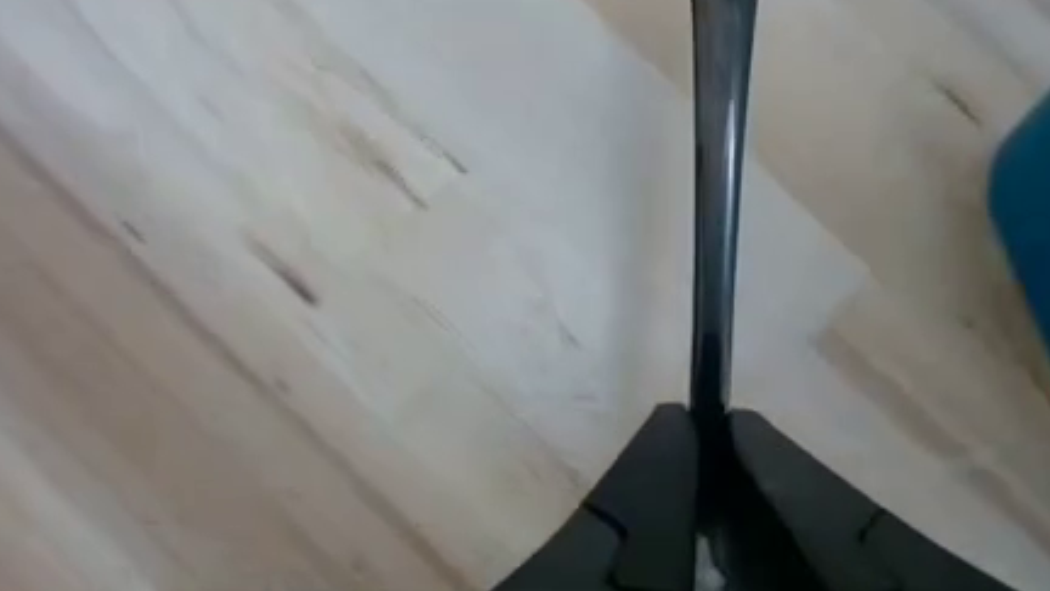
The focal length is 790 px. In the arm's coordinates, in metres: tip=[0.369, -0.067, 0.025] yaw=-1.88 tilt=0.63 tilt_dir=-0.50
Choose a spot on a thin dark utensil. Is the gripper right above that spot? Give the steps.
Thin dark utensil: pixel (708, 156)
Spot straight below the gripper: (665, 463)
Offset right in the image ≈ -0.002 m
Offset up in the image ≈ 0.039 m
Image right, in the arm's axes = (cos(yaw), sin(yaw)) = (cos(-1.88), sin(-1.88)) = (-0.304, -0.953)
Image up, in the arm's axes = (-sin(yaw), cos(yaw)) = (0.953, -0.304)
Move = offset right · image right + offset up · image up = -0.002 · (-0.304, -0.953) + 0.039 · (0.953, -0.304) = (0.038, -0.010) m
New position = tip + move = (0.369, -0.067) + (0.038, -0.010) = (0.407, -0.077) m
Length of the move = √(0.038² + (-0.010)²) = 0.039 m
Lined up (within 0.02 m)? 0.039 ≥ 0.02, so no
